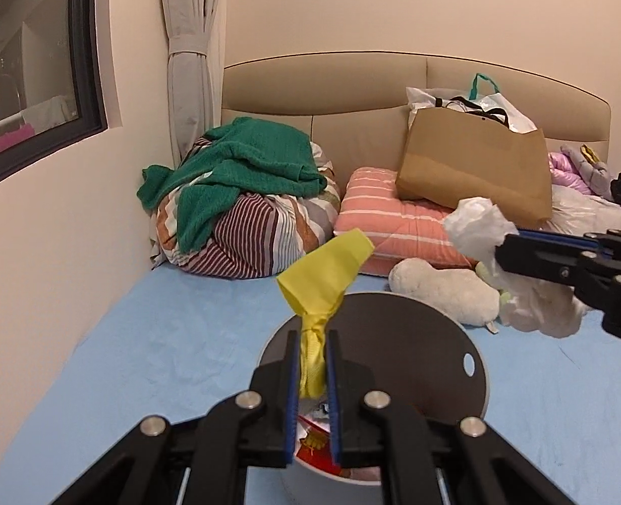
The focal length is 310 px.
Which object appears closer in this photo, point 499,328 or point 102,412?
point 102,412

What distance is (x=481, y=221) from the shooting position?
0.130m

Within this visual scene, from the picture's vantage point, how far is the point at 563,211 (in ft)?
2.029

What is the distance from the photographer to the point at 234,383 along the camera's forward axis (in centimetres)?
56.7

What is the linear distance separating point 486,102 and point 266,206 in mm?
802

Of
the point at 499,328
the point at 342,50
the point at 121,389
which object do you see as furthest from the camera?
the point at 342,50

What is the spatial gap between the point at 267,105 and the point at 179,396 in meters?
1.080

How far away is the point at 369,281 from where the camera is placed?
32.42 inches

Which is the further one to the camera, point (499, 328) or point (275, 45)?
point (275, 45)

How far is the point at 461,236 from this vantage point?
13.4 cm

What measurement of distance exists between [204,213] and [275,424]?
781 mm

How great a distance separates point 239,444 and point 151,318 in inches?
31.47

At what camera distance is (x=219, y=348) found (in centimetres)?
64.8

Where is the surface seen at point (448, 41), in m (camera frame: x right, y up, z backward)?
(0.516, 0.803, -0.885)

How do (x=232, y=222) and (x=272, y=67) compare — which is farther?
(x=272, y=67)

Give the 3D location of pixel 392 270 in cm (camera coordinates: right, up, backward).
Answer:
(20.1, -4.3, -73.9)

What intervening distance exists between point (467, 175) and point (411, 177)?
0.145 meters

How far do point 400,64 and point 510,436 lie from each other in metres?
1.159

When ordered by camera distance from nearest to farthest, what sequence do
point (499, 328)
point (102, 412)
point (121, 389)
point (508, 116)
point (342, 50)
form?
point (102, 412)
point (121, 389)
point (499, 328)
point (508, 116)
point (342, 50)

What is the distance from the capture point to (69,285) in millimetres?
642

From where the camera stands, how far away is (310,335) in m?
0.118

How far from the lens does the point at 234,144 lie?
2.795ft

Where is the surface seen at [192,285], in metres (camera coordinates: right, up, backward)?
(-0.346, -0.094, -0.865)
